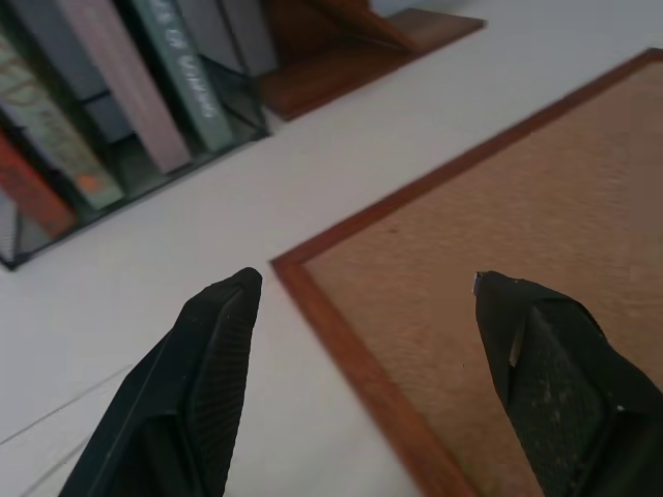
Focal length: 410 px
Question: Work out how far the spot at x=624, y=310 is from the camera's viewpoint.
(A) 20 centimeters
(B) 10 centimeters
Answer: (A) 20 centimeters

Question: Q: distance between the spot at x=371, y=224 and the spot at x=632, y=376?
(A) 13 centimeters
(B) 7 centimeters
(C) 24 centimeters
Answer: (C) 24 centimeters

Question: Roughly how far is the spot at x=192, y=165 from the spot at x=387, y=395 in the actual scene?
(A) 53 centimeters
(B) 34 centimeters
(C) 83 centimeters
(D) 128 centimeters
Answer: (B) 34 centimeters

Question: How far is the spot at x=359, y=225 located from the spot at x=163, y=413?
(A) 25 centimeters
(B) 195 centimeters
(C) 50 centimeters
(D) 98 centimeters
Answer: (A) 25 centimeters

Question: 28 centimeters — is the spot at x=387, y=395 closer than that to the camera?
(A) No
(B) Yes
Answer: (B) Yes

Question: i need the depth for the spot at x=163, y=413
(A) 12 centimeters
(B) 3 centimeters
(C) 6 centimeters
(D) 24 centimeters
Answer: (C) 6 centimeters

Question: Depth check: is the spot at x=192, y=165 in front of the spot at x=359, y=225 from the camera's point of view?
(A) No
(B) Yes
Answer: (A) No

